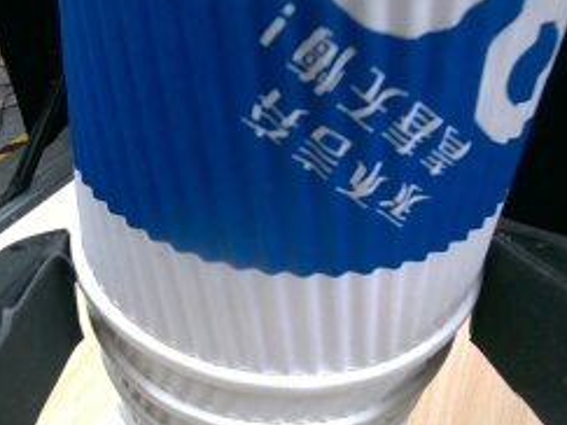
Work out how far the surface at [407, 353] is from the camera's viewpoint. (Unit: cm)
7.6 cm
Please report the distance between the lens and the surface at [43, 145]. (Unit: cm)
147.1 cm
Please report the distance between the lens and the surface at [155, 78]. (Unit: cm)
5.1 cm
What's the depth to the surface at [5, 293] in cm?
6.9 cm
